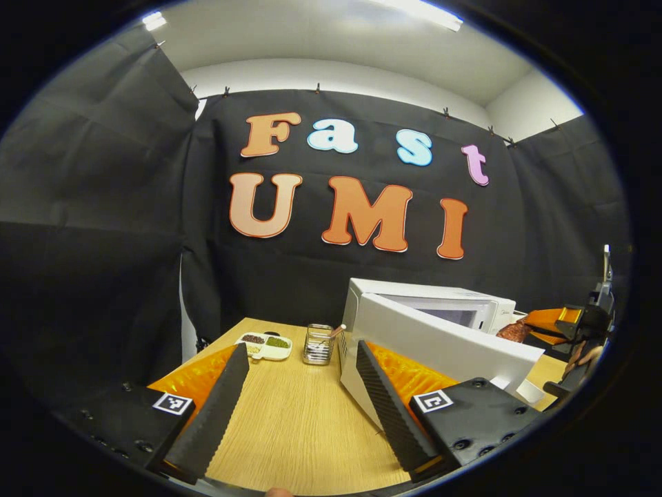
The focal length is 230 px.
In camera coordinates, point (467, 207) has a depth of 93.6 cm.
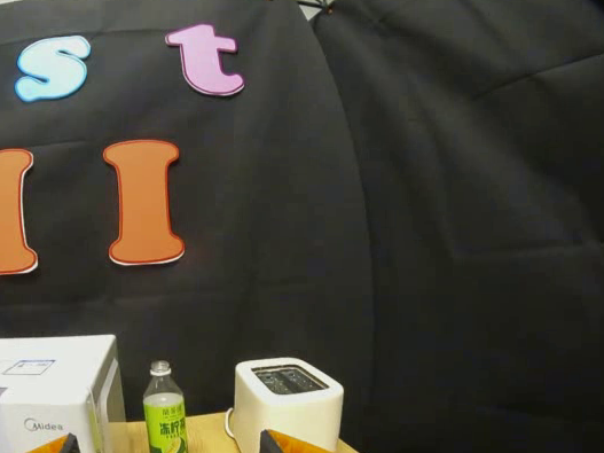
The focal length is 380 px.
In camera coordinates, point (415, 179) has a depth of 86.8 cm.
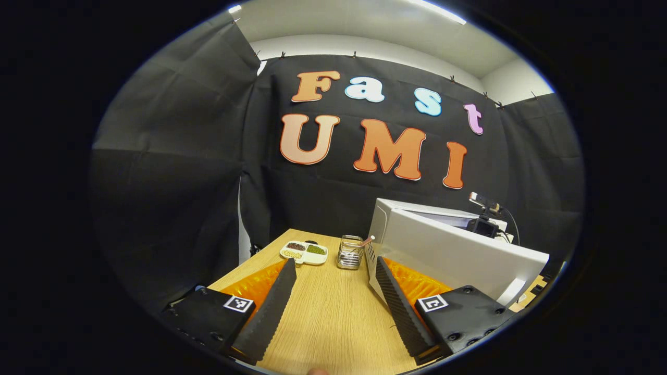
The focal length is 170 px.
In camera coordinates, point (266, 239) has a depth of 93.6 cm.
